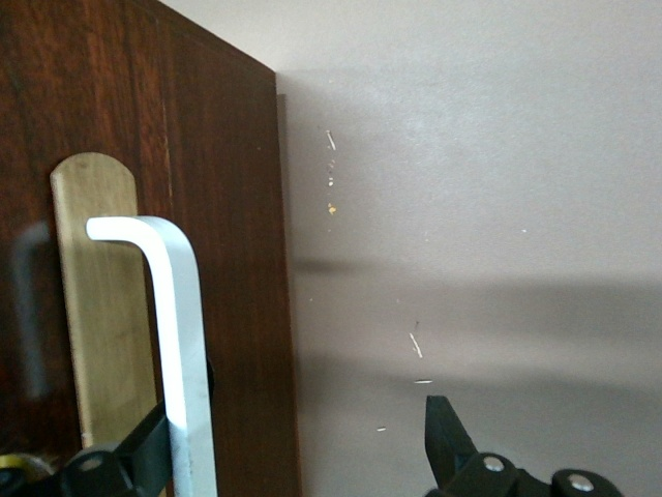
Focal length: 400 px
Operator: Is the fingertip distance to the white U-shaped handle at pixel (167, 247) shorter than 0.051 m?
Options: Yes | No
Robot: No
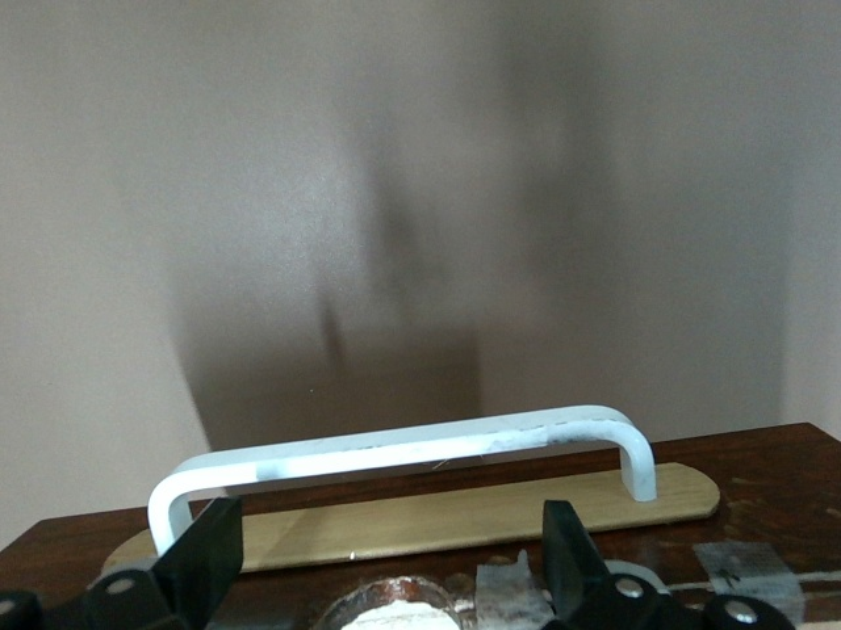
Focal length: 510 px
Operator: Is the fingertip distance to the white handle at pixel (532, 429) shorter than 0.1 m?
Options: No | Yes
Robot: Yes
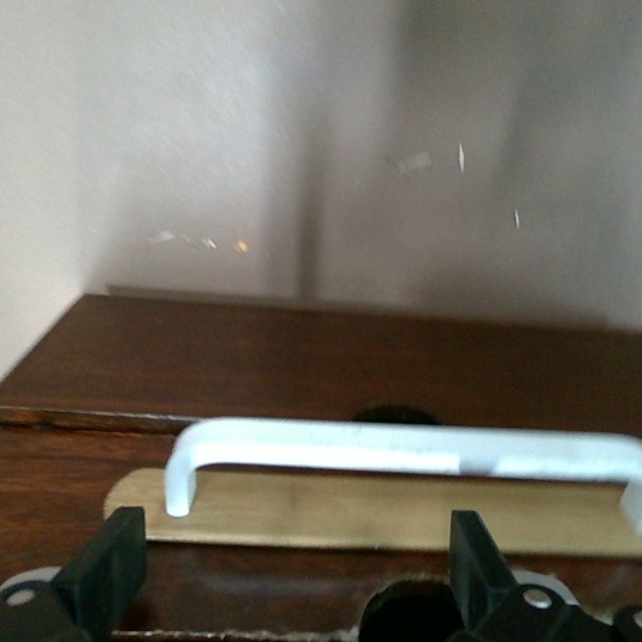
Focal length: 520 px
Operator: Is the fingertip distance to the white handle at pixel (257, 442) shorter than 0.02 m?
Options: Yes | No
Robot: No
